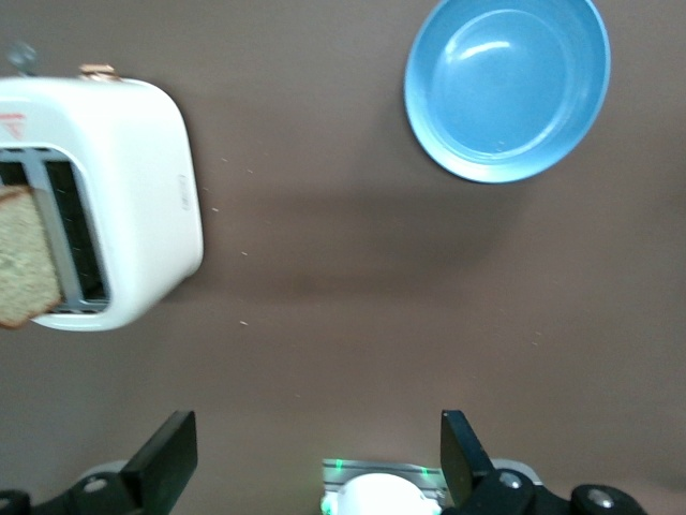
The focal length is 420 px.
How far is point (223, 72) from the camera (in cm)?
45.1
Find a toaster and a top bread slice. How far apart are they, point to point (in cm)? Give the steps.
Toaster: at (97, 140), depth ≈ 32.8 cm
Top bread slice: at (29, 283), depth ≈ 34.6 cm
Offset in the image plane ≈ 13.4 cm
Depth offset = 34.6 - 32.8 = 1.8 cm
Distance = sqrt(offset in the image plane^2 + depth offset^2) = sqrt(13.4^2 + 1.8^2) = 13.5 cm
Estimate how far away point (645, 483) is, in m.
0.619
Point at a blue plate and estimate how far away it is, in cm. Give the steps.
Location: (508, 75)
Opposite edges: (405, 91), (606, 91)
Apparent size = 606 - 405 = 201 px
Physical size ≈ 19.7 cm
Depth = focal length * physical size / apparent size = 420 * 19.7 / 201 = 41.2 cm
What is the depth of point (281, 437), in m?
0.637
